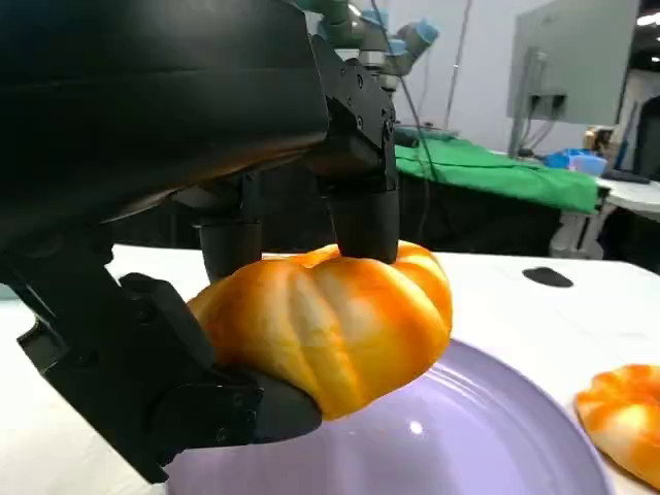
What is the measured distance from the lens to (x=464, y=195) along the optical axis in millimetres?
781

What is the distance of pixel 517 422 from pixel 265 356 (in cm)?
19.9

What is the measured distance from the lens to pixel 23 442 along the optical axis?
0.195m

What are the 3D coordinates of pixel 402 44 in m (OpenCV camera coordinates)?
(0.201, -0.614, 1.208)

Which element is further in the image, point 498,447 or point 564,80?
point 564,80

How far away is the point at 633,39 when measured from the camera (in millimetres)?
930

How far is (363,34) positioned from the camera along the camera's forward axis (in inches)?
41.60

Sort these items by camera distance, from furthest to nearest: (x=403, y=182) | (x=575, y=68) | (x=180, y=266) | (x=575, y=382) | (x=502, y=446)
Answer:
(x=575, y=68) > (x=403, y=182) > (x=180, y=266) > (x=575, y=382) > (x=502, y=446)

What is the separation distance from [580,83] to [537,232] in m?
0.560

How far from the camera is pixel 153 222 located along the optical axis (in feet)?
2.131

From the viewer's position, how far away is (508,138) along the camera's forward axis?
2.011m

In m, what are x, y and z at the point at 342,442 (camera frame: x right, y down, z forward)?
(0.004, 0.106, 0.219)

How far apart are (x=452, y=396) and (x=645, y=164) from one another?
1659mm

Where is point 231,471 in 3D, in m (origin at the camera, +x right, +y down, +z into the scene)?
(-0.049, 0.106, 0.192)

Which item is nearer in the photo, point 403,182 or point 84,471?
point 84,471

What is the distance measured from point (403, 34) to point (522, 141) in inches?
19.92

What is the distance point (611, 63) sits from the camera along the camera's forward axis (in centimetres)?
98.8

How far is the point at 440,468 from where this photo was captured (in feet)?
0.687

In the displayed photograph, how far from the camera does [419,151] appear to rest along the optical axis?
0.924 m

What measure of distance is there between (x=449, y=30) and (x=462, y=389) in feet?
6.447

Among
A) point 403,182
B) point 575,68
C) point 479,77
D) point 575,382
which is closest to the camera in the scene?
point 575,382

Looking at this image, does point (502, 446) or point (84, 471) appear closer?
point (84, 471)

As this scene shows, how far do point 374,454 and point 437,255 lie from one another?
1.302 ft
